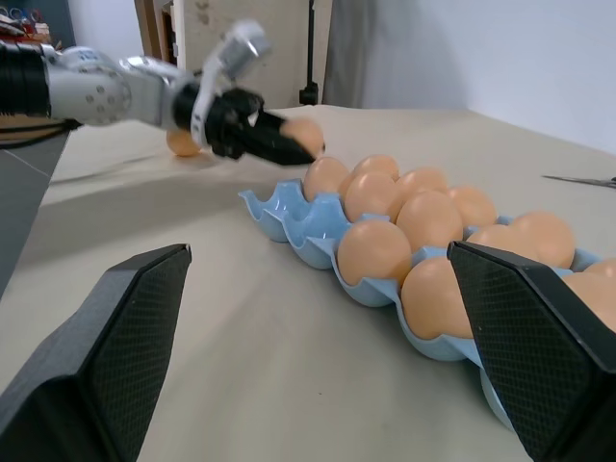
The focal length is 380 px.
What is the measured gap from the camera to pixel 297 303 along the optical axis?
0.227 m

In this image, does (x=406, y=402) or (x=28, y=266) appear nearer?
(x=406, y=402)

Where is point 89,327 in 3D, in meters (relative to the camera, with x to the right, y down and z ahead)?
(-0.035, 0.016, 0.061)

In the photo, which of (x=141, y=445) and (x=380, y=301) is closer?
(x=141, y=445)

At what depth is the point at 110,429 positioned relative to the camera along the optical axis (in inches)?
2.38

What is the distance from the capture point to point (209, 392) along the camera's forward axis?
166mm

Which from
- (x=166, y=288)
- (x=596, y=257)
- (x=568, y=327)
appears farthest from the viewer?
(x=596, y=257)

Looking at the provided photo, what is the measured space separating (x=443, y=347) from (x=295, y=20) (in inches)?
43.16

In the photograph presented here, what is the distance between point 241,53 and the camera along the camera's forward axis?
0.318 m

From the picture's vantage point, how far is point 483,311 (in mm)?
86

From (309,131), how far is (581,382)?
0.985 ft

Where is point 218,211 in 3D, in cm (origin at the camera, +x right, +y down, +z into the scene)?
(-7.1, -1.6, 32.2)

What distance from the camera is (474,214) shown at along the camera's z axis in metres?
0.258

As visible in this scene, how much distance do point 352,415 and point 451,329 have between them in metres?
0.057

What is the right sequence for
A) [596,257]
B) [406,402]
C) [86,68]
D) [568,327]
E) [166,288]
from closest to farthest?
[568,327] → [166,288] → [406,402] → [596,257] → [86,68]

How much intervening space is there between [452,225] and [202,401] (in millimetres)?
171

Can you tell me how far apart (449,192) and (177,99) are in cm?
24.7

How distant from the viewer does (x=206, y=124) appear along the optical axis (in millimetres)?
332

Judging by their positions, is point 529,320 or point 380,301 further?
point 380,301

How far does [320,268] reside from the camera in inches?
9.94

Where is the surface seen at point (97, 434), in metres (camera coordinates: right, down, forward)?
(-0.032, 0.032, 0.059)

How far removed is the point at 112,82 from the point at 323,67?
951 mm

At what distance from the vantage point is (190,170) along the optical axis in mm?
402
